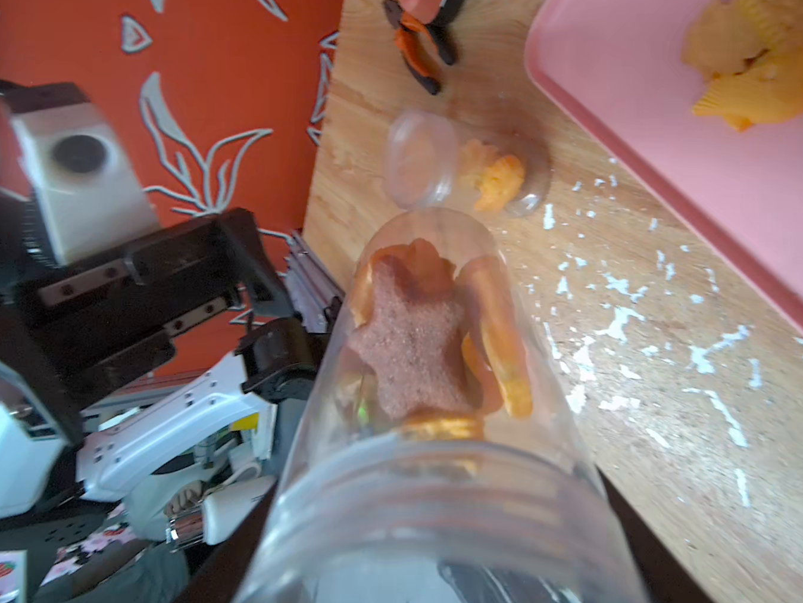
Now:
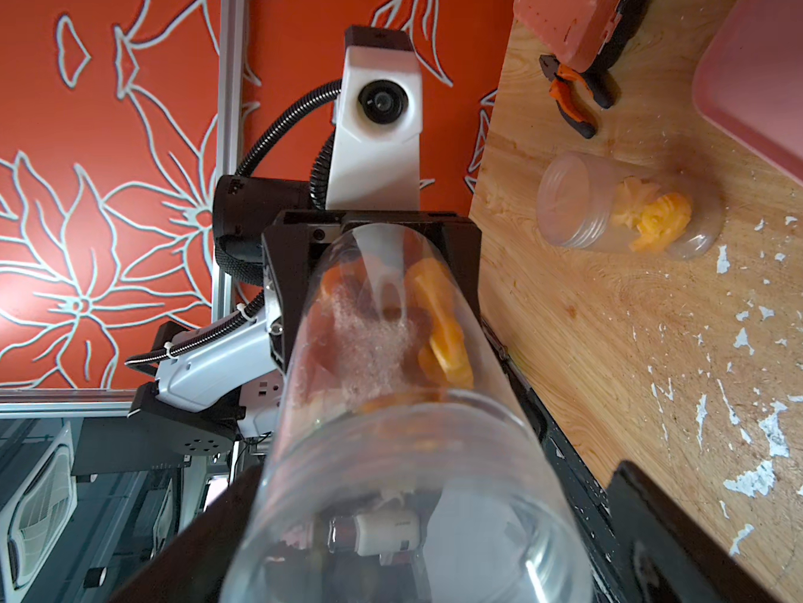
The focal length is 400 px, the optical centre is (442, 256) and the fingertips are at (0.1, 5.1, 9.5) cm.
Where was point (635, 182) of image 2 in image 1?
[476, 144]
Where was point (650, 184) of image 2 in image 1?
[489, 146]
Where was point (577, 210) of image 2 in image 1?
[423, 173]
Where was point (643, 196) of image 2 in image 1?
[483, 158]
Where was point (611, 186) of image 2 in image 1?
[454, 147]
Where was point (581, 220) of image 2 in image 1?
[427, 182]
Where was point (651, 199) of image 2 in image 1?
[491, 161]
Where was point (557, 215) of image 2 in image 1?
[403, 177]
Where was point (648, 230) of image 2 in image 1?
[489, 191]
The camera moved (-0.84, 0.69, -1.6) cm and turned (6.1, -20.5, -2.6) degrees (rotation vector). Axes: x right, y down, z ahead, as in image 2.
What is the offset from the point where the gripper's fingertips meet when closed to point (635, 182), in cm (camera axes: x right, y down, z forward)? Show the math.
Same point in image 1: (476, 144)
Lens distortion: small
With the camera's turn undone = (476, 144) rotated by (-6.1, 20.5, 2.6) degrees = (633, 185)
Parallax in y = 185 - 182 = 3 px, too small to triangulate
Depth by eye ≈ 28.4 cm
Right of the camera ≈ 13.7 cm
Down from the camera ≈ -4.9 cm
Offset = (right, down, depth) - fingertips = (13.7, -4.9, 28.4) - (0.1, 5.1, 9.5) = (13.6, -10.0, 18.9) cm
If I closed now, would that point be between the fingertips? no
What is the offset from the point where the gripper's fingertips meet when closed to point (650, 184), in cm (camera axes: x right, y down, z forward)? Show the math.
Same point in image 1: (489, 146)
Lens distortion: small
With the camera's turn undone = (489, 146) rotated by (-6.1, 20.5, 2.6) degrees = (649, 187)
Parallax in y = 187 - 184 = 3 px, too small to triangulate
Depth by eye ≈ 29.3 cm
Right of the camera ≈ 15.3 cm
Down from the camera ≈ -4.9 cm
Offset = (right, down, depth) - fingertips = (15.3, -4.9, 29.3) - (0.1, 5.1, 9.5) = (15.2, -10.0, 19.8) cm
If I closed now, would that point be between the fingertips? no
